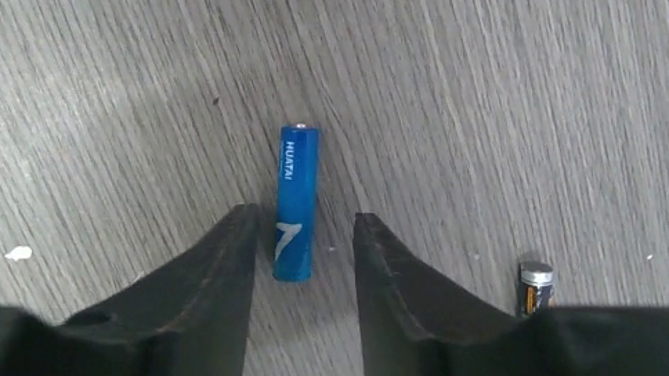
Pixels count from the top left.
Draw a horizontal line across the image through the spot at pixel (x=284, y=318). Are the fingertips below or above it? In the image, the fingertips are above the spot at pixel (x=284, y=318).
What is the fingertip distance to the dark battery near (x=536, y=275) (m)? The straight-line distance between the gripper tips and the dark battery near (x=536, y=275) is 0.079 m.
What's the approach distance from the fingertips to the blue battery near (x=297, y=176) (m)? Depth-wise, along the approach, the blue battery near (x=297, y=176) lies in front of the fingers by 0.007 m.
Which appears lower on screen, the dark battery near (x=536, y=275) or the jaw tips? The dark battery near (x=536, y=275) is lower in the image.
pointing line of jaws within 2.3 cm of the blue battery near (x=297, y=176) yes
